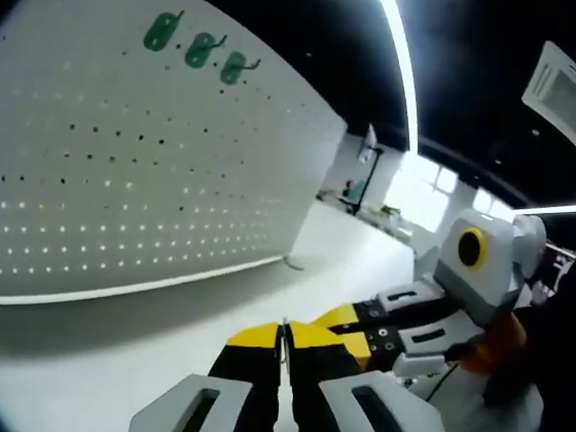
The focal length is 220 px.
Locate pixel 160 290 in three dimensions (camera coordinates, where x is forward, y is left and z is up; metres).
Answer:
(0.267, 0.185, -0.109)

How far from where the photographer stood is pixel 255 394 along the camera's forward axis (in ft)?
0.161

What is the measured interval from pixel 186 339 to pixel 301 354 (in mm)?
215

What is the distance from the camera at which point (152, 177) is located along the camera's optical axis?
205mm

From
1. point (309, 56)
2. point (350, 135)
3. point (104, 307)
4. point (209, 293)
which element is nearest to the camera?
point (104, 307)

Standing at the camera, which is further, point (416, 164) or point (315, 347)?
point (416, 164)

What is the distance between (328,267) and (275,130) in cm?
42.5

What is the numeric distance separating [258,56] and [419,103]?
12.463 feet

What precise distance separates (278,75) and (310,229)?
2.347 ft

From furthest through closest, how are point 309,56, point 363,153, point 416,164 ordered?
point 416,164 → point 309,56 → point 363,153

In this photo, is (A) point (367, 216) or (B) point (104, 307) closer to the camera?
(B) point (104, 307)

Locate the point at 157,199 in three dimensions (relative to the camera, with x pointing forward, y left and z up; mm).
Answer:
(222, 151, 20)

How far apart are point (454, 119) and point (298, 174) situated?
3.920 meters

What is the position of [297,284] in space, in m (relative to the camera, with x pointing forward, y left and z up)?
(0.458, -0.022, -0.148)

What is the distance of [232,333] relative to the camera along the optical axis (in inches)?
10.18

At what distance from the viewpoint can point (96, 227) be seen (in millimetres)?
167

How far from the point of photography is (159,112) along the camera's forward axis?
0.177 meters

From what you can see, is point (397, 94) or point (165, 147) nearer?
point (165, 147)

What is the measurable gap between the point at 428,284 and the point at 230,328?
0.814 ft

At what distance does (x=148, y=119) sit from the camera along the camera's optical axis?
171 millimetres

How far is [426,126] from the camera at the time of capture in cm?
334.5

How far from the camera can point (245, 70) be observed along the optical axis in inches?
8.93

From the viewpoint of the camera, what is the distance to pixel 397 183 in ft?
14.986
